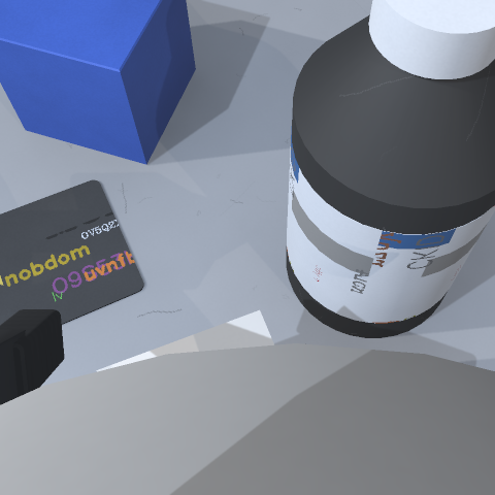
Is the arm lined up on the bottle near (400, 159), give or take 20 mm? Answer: No
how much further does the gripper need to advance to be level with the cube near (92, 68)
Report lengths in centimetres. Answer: Roughly 10.8 cm.
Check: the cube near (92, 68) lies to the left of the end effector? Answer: Yes
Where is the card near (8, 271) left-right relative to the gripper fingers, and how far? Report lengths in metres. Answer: That's 0.106 m left.
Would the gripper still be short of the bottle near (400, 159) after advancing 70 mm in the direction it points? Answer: No
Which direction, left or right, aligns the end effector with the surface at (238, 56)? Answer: That's left.
